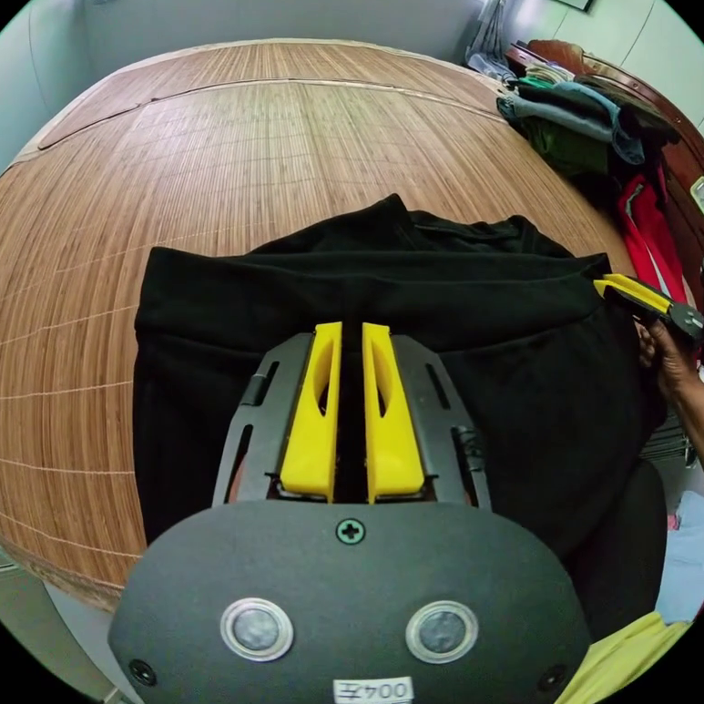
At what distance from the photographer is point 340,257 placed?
20.2 centimetres

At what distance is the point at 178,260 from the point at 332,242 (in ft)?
0.419

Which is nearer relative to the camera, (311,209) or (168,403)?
(168,403)

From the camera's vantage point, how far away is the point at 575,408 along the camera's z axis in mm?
198

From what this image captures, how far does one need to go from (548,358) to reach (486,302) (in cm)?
9.4

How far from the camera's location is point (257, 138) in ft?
0.883

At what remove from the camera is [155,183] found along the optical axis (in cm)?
22.1

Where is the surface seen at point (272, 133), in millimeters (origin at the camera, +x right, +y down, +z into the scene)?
(-115, -313, 277)

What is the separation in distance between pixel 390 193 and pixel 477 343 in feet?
0.682

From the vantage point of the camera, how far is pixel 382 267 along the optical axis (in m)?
0.210

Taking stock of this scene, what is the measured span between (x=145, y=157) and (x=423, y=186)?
0.412 m

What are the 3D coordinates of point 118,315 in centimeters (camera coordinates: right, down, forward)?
(-21.2, -2.9, 17.4)

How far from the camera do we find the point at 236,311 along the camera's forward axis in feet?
0.548

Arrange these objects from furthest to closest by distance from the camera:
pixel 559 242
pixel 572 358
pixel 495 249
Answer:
pixel 559 242 → pixel 495 249 → pixel 572 358

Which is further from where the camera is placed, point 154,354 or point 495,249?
point 495,249

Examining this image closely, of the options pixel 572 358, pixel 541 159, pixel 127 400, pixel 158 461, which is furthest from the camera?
pixel 541 159

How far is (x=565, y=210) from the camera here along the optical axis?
38.8cm

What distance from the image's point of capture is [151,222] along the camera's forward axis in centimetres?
20.6

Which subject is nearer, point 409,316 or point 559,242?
point 409,316

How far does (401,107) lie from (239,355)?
1.889 ft

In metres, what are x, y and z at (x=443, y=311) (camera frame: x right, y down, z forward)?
(0.074, -0.032, 0.199)

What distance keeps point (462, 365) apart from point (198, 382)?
0.637ft

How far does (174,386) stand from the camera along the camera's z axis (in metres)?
0.143
